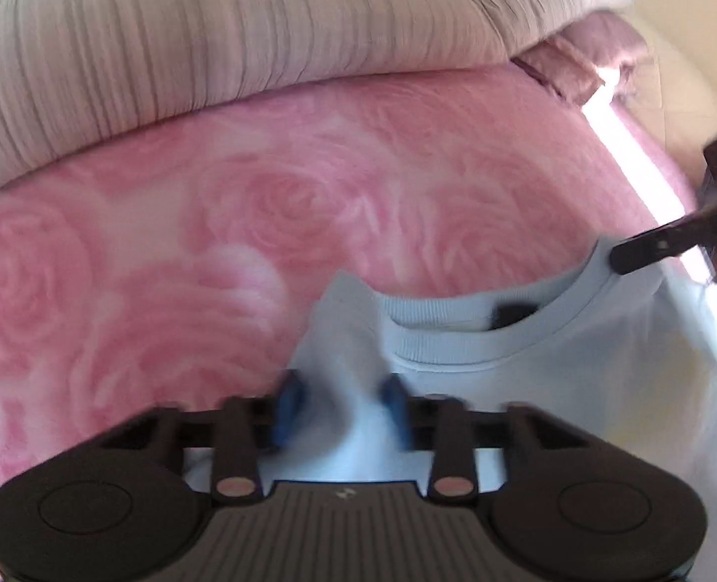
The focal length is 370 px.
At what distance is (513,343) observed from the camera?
17.2cm

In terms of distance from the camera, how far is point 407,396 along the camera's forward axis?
0.109 metres

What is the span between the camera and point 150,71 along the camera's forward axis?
158mm

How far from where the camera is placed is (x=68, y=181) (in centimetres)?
14.1

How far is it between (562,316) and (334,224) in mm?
135

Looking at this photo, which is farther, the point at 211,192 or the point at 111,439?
the point at 211,192

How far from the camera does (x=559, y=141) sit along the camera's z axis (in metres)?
0.333

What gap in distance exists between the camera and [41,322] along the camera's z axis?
10.8 cm

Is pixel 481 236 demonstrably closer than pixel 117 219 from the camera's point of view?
No

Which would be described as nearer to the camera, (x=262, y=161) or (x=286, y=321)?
(x=286, y=321)

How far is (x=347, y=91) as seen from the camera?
0.797ft

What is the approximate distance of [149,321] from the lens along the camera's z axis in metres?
0.126

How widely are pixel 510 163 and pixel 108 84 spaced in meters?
0.282

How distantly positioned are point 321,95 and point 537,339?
0.678 ft

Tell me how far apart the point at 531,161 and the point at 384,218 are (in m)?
0.178

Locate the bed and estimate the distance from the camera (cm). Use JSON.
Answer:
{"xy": [203, 222], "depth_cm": 15.5}

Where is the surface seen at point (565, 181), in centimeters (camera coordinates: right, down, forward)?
(18.9, -9.9, 29.0)

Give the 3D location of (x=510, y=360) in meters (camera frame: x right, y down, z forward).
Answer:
(0.075, 0.034, 0.170)
